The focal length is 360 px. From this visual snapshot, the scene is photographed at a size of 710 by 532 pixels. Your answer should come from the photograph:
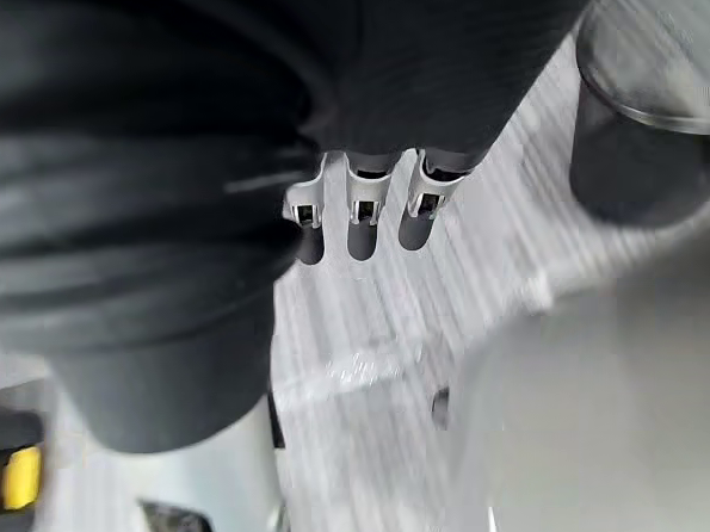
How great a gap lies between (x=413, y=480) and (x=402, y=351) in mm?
192

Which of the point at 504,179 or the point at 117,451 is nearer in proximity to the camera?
the point at 117,451

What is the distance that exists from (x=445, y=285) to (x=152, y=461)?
569mm

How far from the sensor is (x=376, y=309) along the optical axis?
0.637 meters

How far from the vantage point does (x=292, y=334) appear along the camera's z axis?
0.699m

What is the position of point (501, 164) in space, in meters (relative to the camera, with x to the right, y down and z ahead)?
(0.246, -0.172, 0.620)

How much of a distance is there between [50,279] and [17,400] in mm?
1173

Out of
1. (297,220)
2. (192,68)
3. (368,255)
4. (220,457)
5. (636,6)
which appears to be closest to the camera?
(192,68)

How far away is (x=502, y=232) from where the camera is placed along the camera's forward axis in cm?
58.8

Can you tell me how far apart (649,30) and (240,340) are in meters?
0.410

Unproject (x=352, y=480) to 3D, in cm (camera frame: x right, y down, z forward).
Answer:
(-0.5, 35.1, 57.9)

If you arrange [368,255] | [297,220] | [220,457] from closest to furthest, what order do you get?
[220,457] → [297,220] → [368,255]

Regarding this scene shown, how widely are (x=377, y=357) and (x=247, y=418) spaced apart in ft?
1.852

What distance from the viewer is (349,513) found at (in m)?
0.568

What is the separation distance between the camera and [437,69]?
0.204 feet

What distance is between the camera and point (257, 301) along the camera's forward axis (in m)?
0.061

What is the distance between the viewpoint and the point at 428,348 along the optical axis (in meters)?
0.582

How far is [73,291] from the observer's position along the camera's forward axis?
0.045 metres

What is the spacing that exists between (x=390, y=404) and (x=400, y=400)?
1.9cm

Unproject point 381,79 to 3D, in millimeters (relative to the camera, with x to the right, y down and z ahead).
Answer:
(4, -31, 61)

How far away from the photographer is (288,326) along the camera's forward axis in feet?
2.329
